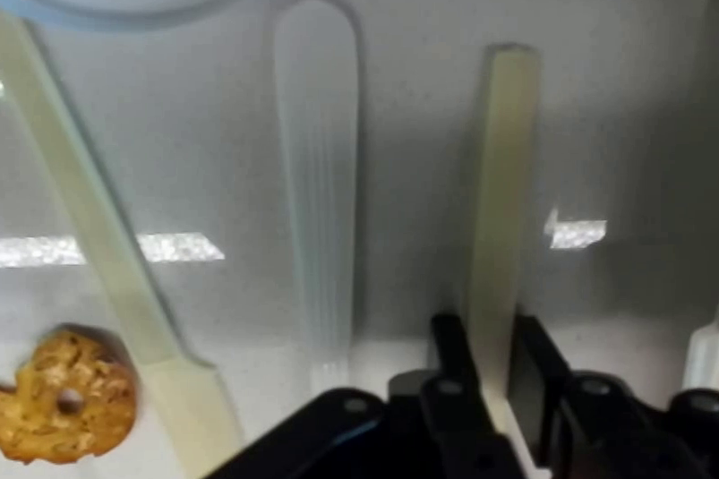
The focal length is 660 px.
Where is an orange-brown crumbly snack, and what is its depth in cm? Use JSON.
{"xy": [51, 431], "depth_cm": 16.3}
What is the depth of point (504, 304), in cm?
16.6
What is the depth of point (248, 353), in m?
0.17
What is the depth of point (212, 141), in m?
0.14
